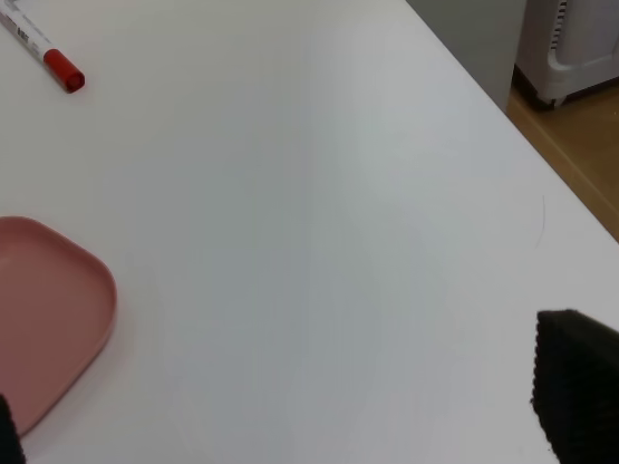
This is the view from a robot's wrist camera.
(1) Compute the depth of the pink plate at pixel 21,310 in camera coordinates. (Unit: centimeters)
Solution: 40.8 cm
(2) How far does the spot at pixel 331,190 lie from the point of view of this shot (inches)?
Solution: 18.0 in
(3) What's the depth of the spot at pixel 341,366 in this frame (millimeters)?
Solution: 380 mm
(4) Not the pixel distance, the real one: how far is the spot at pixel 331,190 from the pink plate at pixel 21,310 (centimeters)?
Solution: 20.8 cm
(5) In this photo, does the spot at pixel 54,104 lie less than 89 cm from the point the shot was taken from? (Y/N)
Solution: Y
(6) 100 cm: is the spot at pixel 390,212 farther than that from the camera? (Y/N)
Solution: N
